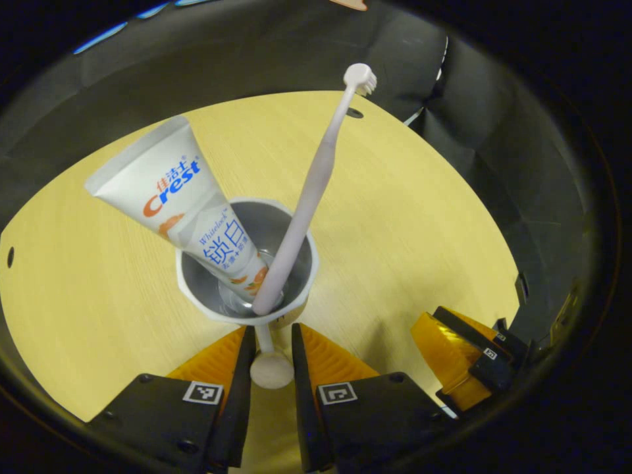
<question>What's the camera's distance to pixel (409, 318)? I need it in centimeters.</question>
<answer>Approximately 22.3 cm.</answer>
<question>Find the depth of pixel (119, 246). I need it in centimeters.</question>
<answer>The depth is 17.6 cm.</answer>
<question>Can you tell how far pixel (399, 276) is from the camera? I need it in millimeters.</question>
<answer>That's 245 mm.</answer>
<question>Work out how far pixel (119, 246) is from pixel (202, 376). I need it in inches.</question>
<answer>Around 9.1 in, point to point.</answer>
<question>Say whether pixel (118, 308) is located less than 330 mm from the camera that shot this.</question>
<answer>Yes.</answer>
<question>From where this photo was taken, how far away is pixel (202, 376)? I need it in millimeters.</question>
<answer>Estimated at 63 mm.</answer>
